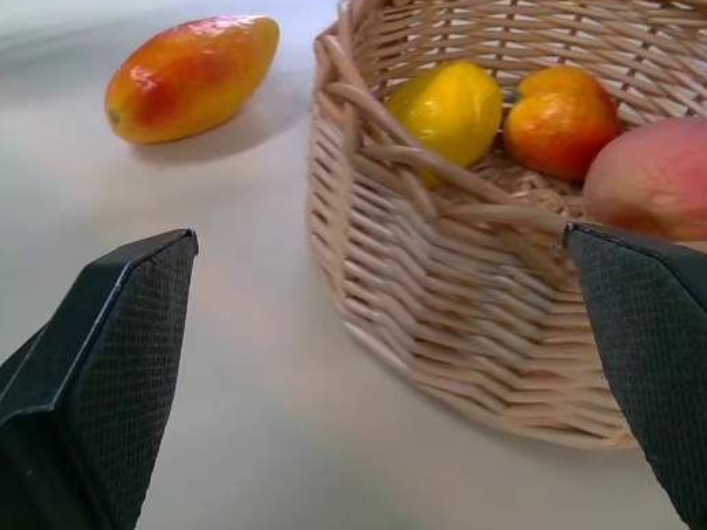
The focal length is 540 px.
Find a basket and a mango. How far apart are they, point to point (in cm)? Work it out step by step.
Basket: pixel (450, 292), depth ≈ 15.8 cm
Mango: pixel (189, 77), depth ≈ 27.8 cm
Gap in the image plane ≈ 14.4 cm
Depth gap = 27.8 − 15.8 = 12.0 cm
Distance = √(gap in the image plane² + depth gap²) = √(14.4² + 12.0²) = 18.7 cm
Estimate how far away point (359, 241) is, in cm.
18.1
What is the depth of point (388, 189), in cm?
15.7
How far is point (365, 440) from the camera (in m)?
0.186
